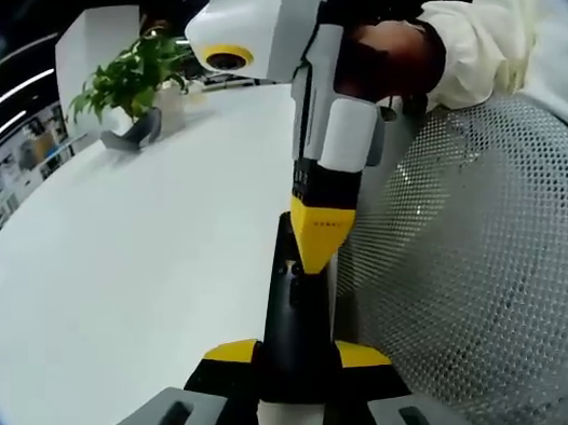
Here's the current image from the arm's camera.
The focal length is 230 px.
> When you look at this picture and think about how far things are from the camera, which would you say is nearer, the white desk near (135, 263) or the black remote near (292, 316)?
black remote
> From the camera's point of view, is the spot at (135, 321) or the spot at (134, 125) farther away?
spot at (134, 125)
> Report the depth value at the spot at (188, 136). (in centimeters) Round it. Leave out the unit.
47
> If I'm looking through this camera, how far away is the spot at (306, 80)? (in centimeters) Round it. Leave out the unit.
11
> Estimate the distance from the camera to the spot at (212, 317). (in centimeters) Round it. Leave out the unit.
14
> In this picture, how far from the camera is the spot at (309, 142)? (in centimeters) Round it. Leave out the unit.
9
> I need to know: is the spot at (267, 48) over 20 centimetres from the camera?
no
